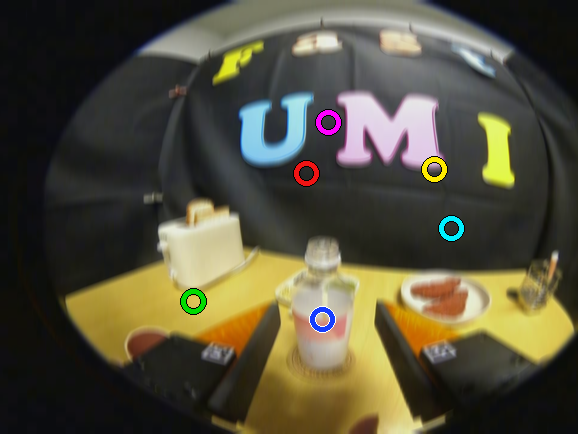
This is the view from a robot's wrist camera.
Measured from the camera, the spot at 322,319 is 13.4 centimeters away.
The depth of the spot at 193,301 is 37.9 centimeters.
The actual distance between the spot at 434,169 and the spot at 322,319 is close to 55.1 centimeters.
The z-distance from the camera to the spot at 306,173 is 61.5 centimeters.
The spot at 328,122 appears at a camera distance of 55.6 centimeters.
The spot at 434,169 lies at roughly 43.8 centimeters from the camera.
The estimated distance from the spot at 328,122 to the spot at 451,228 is 54.2 centimeters.
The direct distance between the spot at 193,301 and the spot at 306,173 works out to 52.6 centimeters.
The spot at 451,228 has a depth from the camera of 43.5 centimeters.
